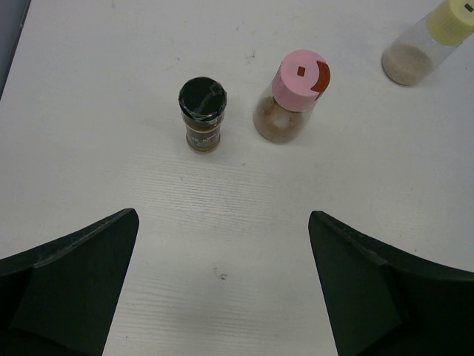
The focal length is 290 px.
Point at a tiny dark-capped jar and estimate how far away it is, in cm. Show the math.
Location: (203, 96)
Endpoints: (181, 114), (224, 114)
Apparent span = 224 - 181 = 43 px
True span ~ 3.6 cm
Distance from the camera = focal length * true span / apparent span = 290 * 3.6 / 43 = 24.3 cm
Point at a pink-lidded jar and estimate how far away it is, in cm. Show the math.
Location: (284, 110)
Endpoints: (271, 83), (312, 108)
Apparent span = sqrt((312 - 271)**2 + (108 - 83)**2) = 48 px
True span ~ 4.6 cm
Distance from the camera = focal length * true span / apparent span = 290 * 4.6 / 48 = 27.8 cm
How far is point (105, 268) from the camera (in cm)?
11.4
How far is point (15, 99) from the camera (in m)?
0.335
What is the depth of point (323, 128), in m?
0.360
